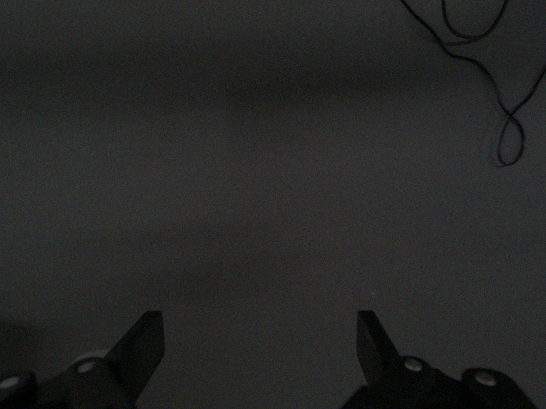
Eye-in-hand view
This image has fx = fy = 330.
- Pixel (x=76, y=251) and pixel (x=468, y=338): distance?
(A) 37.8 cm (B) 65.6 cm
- (B) 65.6 cm
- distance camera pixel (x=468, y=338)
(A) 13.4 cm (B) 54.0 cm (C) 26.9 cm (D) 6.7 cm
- (B) 54.0 cm
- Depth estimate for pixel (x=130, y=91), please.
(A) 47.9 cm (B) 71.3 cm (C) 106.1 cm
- (A) 47.9 cm
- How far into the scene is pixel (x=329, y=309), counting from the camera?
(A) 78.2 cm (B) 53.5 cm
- (B) 53.5 cm
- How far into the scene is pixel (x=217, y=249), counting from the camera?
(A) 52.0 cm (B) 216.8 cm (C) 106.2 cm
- (A) 52.0 cm
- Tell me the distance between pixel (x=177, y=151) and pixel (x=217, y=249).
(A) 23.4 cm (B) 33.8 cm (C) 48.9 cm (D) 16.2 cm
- (D) 16.2 cm
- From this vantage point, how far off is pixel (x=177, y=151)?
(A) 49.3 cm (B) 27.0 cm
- (A) 49.3 cm
